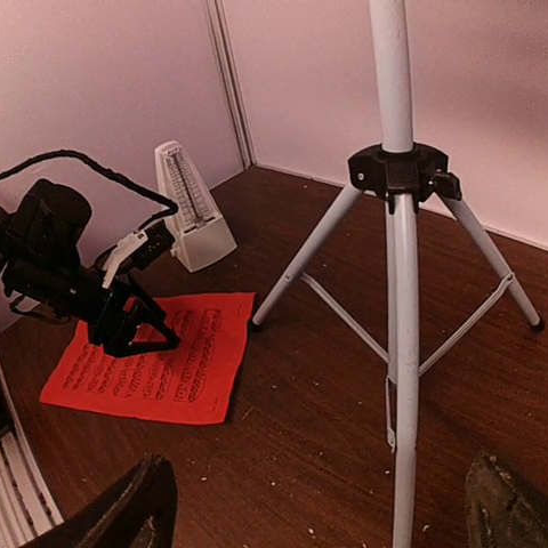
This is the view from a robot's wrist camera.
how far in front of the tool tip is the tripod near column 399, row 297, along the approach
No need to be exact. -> 5 in.
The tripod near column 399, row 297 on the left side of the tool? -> No.
